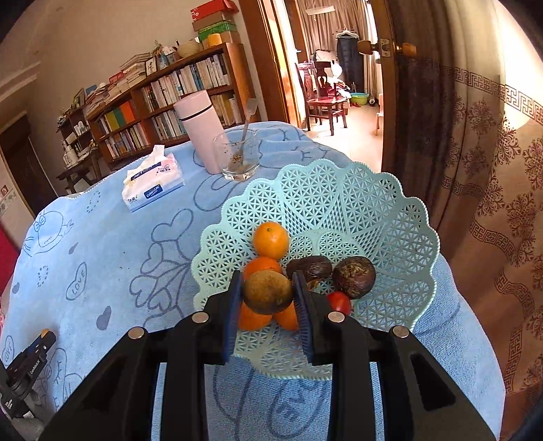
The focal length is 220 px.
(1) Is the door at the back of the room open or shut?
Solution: Open
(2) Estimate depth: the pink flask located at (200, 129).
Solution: Its depth is about 33.3 cm.
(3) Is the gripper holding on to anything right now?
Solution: Yes, it is holding a round, brownish-orange object between its black fingers.
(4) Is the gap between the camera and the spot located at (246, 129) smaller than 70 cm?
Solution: Yes
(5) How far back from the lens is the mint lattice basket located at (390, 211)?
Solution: Estimated at 18.7 cm.
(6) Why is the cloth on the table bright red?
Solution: The cloth on the table is actually blue, not red.
